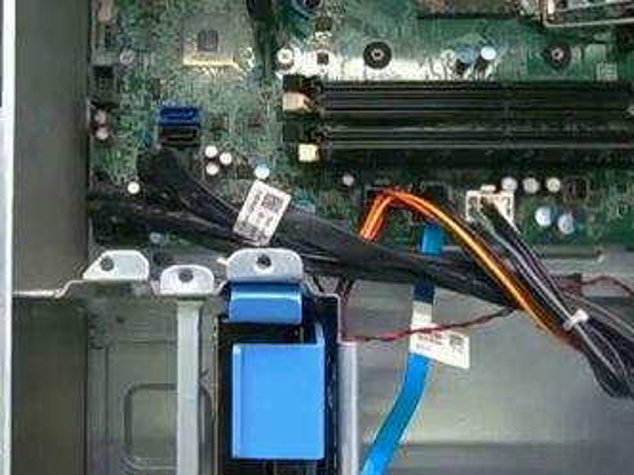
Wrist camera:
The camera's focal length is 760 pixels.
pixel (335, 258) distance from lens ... 0.253 meters.
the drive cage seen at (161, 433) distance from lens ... 0.320 meters.
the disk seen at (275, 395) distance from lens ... 0.170 meters.
